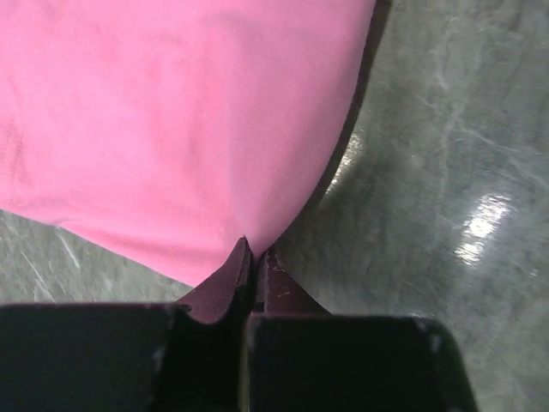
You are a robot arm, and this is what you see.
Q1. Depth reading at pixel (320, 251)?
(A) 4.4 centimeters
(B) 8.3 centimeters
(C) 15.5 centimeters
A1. C

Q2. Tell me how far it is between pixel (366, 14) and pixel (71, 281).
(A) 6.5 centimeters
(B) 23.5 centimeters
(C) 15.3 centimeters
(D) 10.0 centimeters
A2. B

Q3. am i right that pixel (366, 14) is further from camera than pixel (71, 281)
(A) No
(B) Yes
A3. A

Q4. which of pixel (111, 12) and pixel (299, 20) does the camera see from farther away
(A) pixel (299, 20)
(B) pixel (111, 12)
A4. B

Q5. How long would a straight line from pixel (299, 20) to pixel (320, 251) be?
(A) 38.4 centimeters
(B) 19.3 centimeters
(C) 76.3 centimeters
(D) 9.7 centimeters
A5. D

